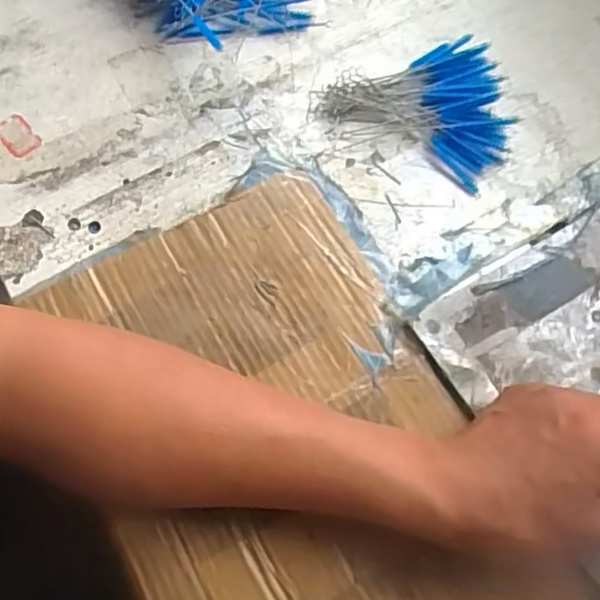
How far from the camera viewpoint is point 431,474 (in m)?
0.35

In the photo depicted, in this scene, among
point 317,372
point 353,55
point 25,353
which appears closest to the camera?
point 25,353

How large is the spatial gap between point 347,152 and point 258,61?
0.356ft

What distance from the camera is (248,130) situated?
0.47 meters

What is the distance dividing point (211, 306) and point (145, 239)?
6.6 centimetres

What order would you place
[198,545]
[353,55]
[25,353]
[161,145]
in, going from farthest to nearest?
[353,55] > [161,145] > [198,545] > [25,353]

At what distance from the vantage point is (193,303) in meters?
0.42

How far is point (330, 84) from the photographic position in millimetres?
491

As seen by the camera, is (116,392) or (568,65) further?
(568,65)

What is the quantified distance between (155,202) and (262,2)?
0.658 feet

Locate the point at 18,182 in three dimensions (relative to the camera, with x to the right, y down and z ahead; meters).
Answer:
(-0.203, -0.084, 0.435)

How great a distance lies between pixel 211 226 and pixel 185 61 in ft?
0.49

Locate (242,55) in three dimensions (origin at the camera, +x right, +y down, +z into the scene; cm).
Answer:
(-4.6, -19.8, 49.6)

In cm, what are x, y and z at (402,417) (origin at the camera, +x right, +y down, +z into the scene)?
(6.0, 6.9, 41.5)

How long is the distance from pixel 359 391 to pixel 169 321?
12.6cm

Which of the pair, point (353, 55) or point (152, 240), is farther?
point (353, 55)

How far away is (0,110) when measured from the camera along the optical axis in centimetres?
45.2

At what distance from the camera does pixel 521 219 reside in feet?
1.57

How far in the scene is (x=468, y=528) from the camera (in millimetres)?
341

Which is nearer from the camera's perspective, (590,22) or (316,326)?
(316,326)

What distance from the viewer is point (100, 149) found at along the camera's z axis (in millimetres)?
449

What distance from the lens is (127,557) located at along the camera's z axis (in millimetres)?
364

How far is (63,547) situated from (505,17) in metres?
0.55
